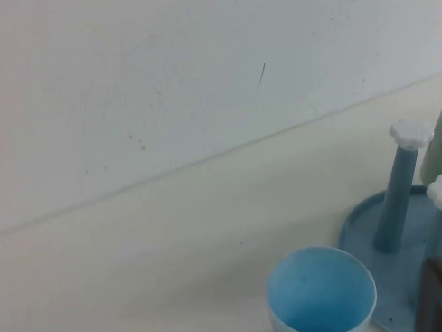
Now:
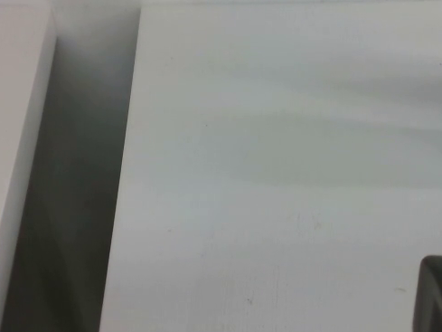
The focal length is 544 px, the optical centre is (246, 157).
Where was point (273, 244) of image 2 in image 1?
out of view
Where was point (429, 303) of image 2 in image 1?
on the gripper
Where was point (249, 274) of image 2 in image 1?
out of view
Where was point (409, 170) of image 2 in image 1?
out of view
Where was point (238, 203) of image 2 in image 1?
out of view
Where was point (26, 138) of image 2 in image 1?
out of view
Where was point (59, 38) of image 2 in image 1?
out of view
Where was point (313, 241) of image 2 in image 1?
out of view
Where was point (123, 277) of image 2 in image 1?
out of view
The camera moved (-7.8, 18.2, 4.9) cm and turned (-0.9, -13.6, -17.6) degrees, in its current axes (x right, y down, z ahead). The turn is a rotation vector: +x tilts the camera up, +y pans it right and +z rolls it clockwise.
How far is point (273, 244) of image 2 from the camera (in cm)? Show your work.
Same point in image 1: out of view, so can't triangulate
Depth by eye ≈ 33.2 cm
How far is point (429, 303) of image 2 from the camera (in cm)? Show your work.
Same point in image 1: it moves with the camera, so can't triangulate
Depth by eye ≈ 10.3 cm
